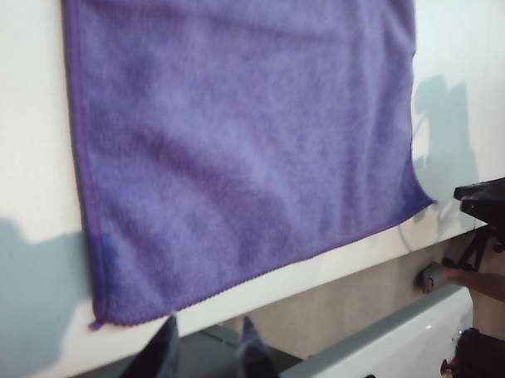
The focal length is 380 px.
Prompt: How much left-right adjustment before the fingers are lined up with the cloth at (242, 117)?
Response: Roughly 0.006 meters right for the cloth at (242, 117).

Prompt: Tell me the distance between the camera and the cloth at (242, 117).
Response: The depth is 0.211 meters.

